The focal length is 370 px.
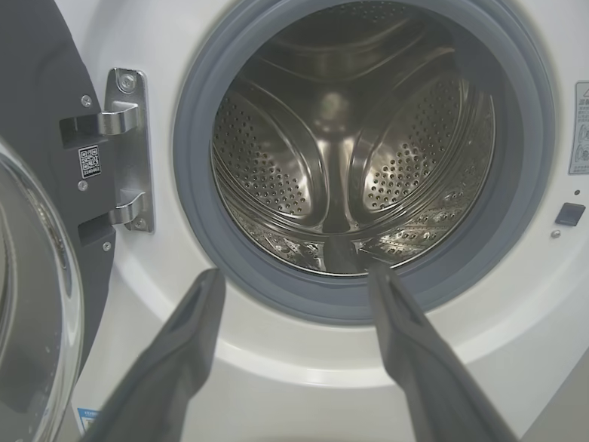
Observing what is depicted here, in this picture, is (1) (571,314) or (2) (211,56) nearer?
(2) (211,56)

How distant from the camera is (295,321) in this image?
1.340ft

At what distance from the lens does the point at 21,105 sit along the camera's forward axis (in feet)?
0.674

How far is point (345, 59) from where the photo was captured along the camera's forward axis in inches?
23.35

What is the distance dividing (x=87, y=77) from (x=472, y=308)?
16.11 inches

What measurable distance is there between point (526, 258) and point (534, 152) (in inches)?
4.48

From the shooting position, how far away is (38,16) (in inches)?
7.98

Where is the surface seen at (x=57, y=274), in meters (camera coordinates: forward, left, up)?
(0.168, 0.107, -0.025)

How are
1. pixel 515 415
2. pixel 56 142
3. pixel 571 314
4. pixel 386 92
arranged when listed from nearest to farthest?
pixel 56 142, pixel 571 314, pixel 515 415, pixel 386 92

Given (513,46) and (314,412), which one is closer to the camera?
(513,46)

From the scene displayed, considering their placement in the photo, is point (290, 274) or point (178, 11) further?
point (290, 274)

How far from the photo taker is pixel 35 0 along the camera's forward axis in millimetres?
199

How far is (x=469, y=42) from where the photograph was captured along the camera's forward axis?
11.53 inches

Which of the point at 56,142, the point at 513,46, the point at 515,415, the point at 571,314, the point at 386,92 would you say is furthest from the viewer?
the point at 386,92

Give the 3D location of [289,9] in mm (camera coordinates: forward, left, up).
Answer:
(272, 4, 152)

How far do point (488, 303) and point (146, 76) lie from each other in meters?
0.396

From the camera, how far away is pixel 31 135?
215 mm

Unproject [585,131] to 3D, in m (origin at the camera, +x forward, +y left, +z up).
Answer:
(0.311, -0.251, 0.077)

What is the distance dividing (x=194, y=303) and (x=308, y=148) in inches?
23.86

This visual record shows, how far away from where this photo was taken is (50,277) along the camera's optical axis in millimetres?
174

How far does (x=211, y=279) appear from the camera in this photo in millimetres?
98

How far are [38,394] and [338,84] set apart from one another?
22.57 inches

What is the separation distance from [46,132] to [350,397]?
1.309 feet
